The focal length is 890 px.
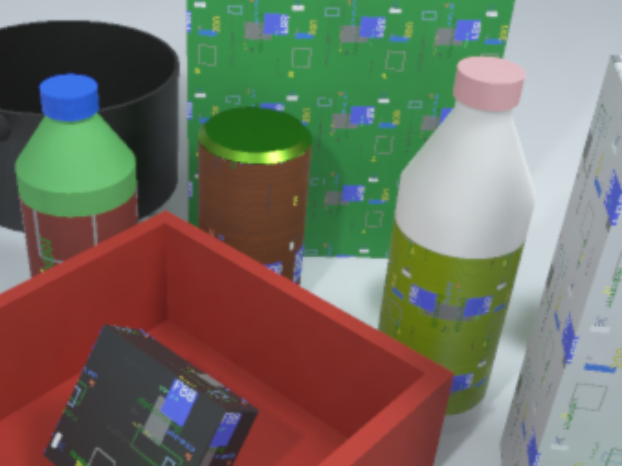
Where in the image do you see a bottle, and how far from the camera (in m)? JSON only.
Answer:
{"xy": [461, 235], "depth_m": 0.419}

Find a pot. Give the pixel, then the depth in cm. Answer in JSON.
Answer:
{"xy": [13, 85], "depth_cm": 71.2}

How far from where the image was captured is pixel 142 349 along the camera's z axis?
1.364ft

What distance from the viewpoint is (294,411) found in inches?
19.42

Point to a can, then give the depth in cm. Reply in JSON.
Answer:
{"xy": [255, 184], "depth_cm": 49.7}

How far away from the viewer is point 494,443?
0.490 m

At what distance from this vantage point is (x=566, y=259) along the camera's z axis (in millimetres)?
395
